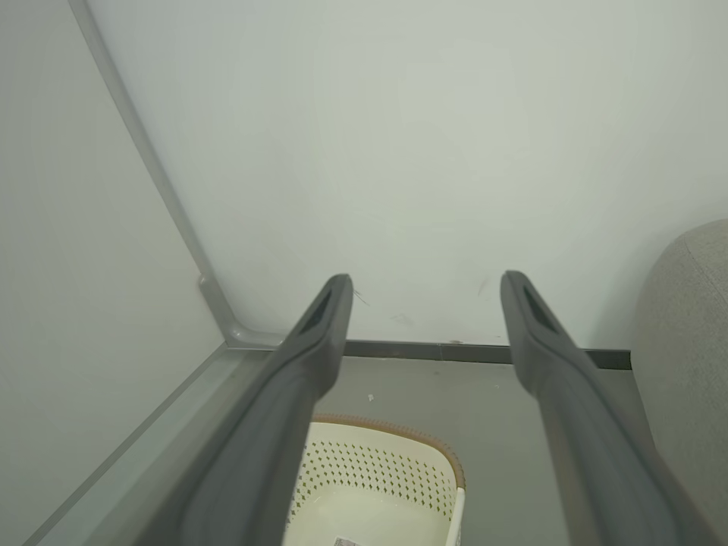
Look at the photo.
- The surface at (x=469, y=131) is how far from the camera?
- 492 mm.
- How far does the camera sit from the surface at (x=258, y=63)?
- 552 mm.
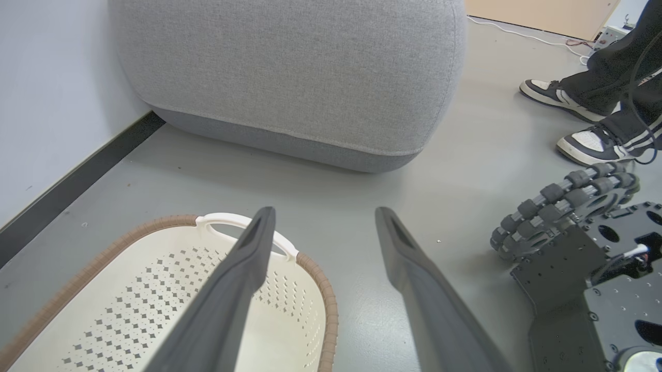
- The surface at (x=611, y=234) is how far from the camera?
- 273 mm.
- How far does the camera sit from the surface at (x=556, y=229)?
- 301 mm.
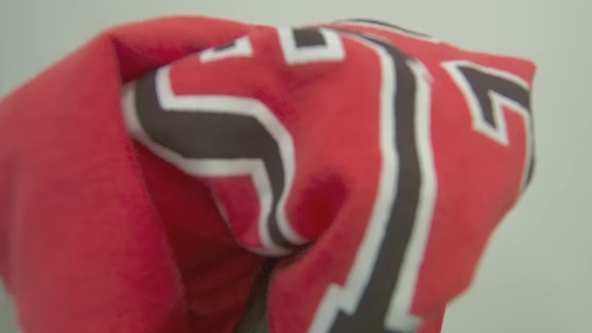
- The surface at (x=507, y=25) is how far from the camera?
- 476 mm.
- How far does the camera sit from the surface at (x=516, y=225)?
- 493 mm.
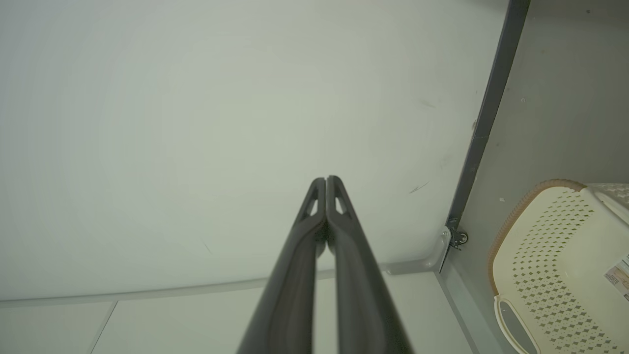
- The surface at (x=51, y=254) is how far from the camera?
- 667 mm.
- How far does the camera sit from the surface at (x=426, y=335)?
- 668 mm.
